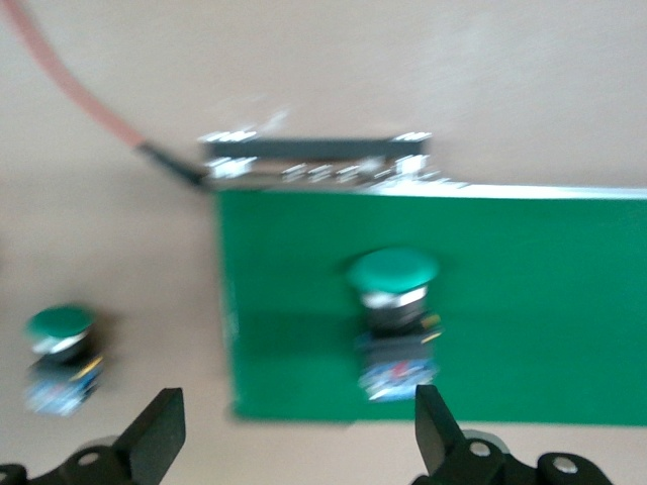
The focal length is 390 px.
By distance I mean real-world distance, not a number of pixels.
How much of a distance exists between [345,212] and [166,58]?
0.518 feet

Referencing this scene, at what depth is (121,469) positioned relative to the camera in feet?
0.323

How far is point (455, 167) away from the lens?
0.873 ft

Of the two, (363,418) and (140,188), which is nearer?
(363,418)

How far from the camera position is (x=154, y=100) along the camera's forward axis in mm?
256

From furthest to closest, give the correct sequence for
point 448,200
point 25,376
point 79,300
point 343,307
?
1. point 25,376
2. point 79,300
3. point 343,307
4. point 448,200

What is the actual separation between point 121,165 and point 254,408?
7.39 inches

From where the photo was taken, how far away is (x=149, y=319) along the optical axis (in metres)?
0.310

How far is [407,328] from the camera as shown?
0.731 feet

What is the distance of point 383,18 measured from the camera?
0.239 meters

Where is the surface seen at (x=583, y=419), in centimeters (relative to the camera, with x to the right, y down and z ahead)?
(16.0, 10.8, 24.2)

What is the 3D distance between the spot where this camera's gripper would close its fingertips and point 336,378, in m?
0.078

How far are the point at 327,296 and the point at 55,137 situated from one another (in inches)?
8.53

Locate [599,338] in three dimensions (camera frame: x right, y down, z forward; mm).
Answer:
(158, 53, 224)

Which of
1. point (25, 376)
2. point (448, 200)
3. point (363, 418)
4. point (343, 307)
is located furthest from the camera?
point (25, 376)

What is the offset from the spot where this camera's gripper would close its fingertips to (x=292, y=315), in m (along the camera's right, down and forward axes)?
(-0.009, -0.022, 0.063)

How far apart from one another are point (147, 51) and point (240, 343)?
19.3 centimetres

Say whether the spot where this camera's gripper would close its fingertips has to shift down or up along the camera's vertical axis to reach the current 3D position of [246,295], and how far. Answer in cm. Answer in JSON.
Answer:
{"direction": "up", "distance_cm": 3.4}

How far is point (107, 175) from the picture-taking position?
27.3 cm

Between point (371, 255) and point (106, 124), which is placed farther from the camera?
point (106, 124)

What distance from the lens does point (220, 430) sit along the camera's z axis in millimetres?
344

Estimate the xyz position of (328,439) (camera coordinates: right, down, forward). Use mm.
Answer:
(1, 170, 345)

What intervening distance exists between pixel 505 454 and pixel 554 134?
22.7 cm

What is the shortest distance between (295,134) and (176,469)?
0.320 m

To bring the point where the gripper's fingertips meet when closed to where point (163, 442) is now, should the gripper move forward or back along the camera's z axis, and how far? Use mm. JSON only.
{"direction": "back", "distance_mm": 34}

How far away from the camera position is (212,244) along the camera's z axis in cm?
28.8
